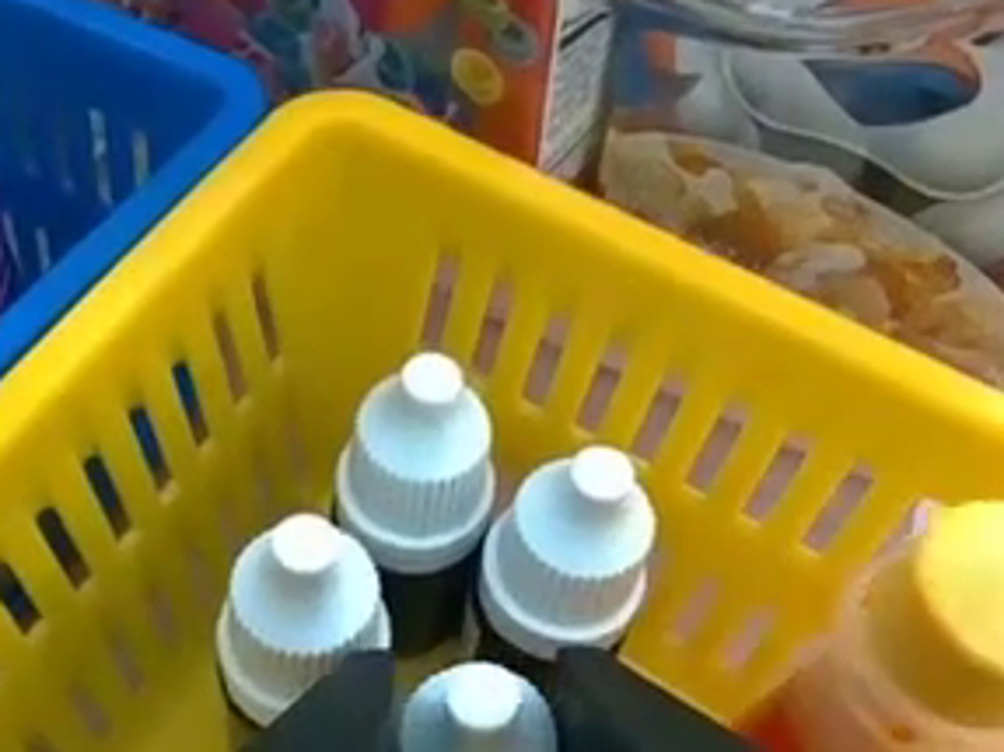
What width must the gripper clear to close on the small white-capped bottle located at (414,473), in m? around 0.017 metres
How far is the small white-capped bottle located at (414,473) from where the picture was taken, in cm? around 11.5 centimetres
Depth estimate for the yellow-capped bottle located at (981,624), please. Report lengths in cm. around 8.6 centimetres
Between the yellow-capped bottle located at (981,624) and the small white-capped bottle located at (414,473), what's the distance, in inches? around 2.1 inches
